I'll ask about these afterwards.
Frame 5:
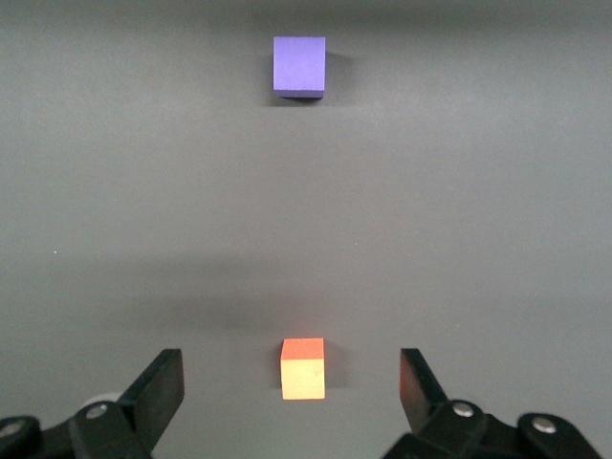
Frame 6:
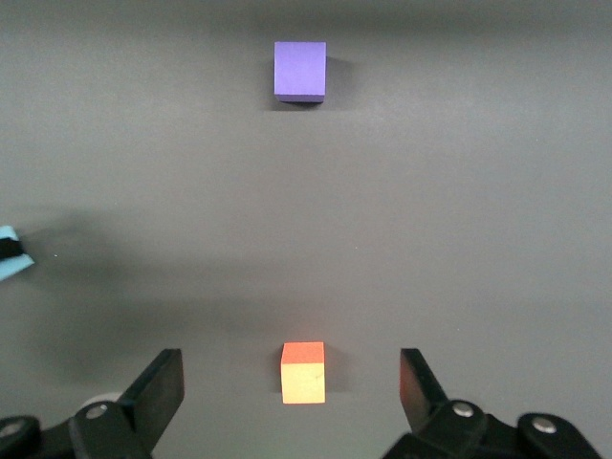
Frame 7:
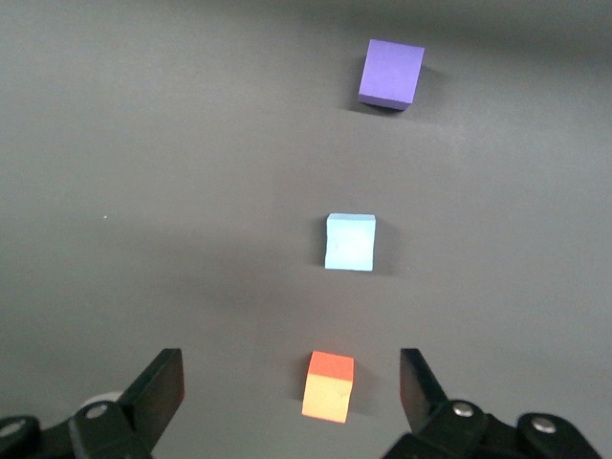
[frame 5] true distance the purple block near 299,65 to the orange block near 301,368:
39 centimetres
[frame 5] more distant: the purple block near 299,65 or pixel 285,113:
pixel 285,113
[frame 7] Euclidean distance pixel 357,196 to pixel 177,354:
37 centimetres
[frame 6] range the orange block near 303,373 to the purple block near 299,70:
39 centimetres
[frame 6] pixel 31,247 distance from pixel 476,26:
70 centimetres
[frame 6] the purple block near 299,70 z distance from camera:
43 centimetres
